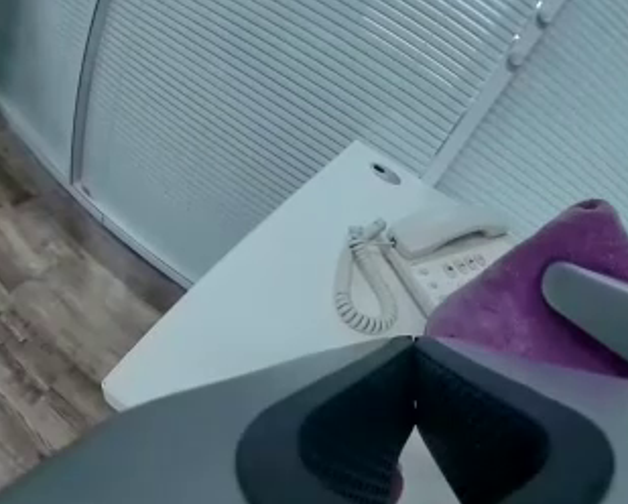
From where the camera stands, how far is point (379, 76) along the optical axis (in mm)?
565

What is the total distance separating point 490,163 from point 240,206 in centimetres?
65.3

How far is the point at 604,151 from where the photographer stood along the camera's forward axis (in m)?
0.452

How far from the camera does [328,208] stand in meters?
0.393

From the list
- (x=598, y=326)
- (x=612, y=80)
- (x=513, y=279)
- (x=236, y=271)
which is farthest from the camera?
(x=612, y=80)

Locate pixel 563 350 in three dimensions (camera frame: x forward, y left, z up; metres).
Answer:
(0.115, -0.113, -0.054)

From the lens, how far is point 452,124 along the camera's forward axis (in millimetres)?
558

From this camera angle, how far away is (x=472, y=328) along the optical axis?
0.496 feet

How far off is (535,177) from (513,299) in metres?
0.597

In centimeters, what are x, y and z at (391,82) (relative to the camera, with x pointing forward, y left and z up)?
(56.2, -14.5, 35.2)

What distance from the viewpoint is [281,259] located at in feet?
0.986

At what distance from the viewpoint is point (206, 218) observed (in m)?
0.934

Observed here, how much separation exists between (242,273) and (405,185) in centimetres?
39.6

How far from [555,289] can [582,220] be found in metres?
0.038

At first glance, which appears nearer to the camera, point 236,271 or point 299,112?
point 236,271

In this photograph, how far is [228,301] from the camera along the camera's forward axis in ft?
0.809

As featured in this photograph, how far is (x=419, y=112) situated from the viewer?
0.572m

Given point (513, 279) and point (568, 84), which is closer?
point (513, 279)

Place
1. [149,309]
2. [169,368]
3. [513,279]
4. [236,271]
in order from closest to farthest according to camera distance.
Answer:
[513,279] < [169,368] < [236,271] < [149,309]

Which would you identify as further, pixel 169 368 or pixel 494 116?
pixel 494 116

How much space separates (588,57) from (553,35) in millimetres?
94

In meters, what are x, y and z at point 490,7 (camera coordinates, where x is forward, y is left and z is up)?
(0.405, -0.314, 0.476)

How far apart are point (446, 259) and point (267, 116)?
1.841 ft
